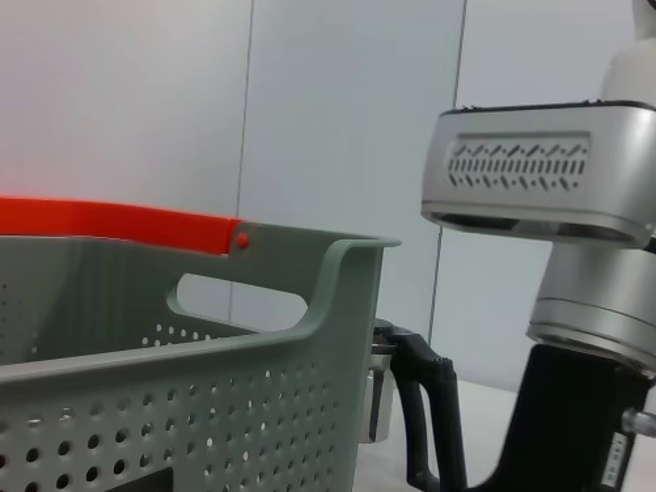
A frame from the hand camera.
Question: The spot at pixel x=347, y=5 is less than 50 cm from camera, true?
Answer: no

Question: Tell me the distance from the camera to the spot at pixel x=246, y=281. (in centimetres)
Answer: 46.2

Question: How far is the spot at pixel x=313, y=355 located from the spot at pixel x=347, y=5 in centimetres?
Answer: 50.8

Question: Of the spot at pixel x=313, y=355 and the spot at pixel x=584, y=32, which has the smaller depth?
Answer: spot at pixel x=313, y=355

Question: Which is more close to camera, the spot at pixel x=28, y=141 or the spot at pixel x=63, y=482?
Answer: spot at pixel x=63, y=482

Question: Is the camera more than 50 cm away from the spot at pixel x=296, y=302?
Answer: yes

